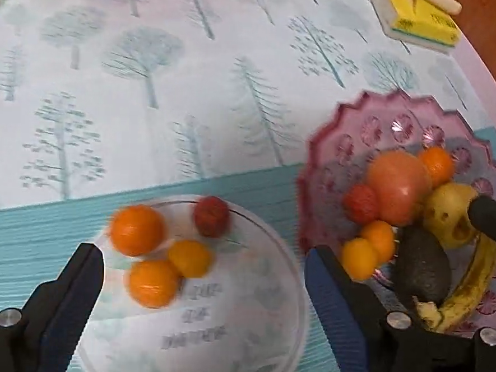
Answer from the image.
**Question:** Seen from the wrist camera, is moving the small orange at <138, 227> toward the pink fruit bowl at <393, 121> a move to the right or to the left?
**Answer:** right

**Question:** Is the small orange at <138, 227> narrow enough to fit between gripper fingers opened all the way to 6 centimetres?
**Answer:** Yep

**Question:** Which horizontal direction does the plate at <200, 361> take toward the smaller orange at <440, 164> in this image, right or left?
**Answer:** right

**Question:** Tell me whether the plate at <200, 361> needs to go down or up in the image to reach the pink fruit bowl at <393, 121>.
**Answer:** up

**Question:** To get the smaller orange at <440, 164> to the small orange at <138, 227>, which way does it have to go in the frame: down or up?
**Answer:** down

